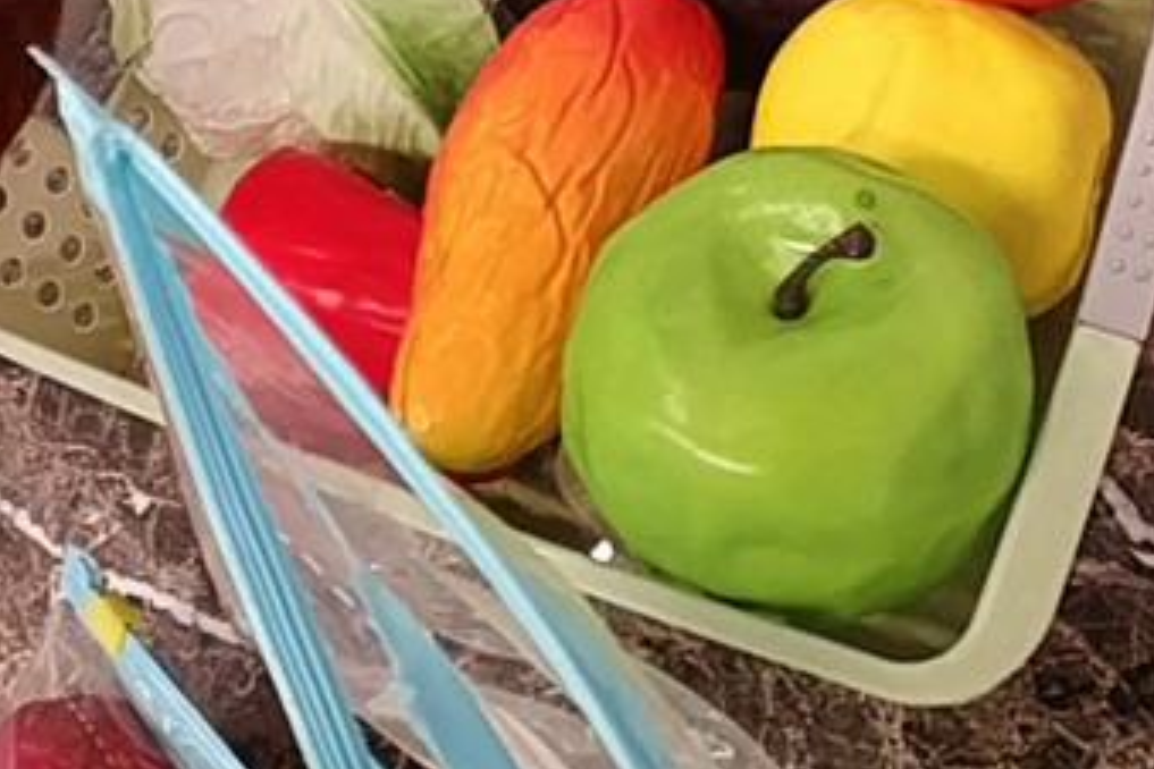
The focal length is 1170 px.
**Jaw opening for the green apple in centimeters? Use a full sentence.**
In reality, the green apple is 7.1cm wide.

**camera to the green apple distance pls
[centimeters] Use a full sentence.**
The distance between the lens and the green apple is 16.4cm.

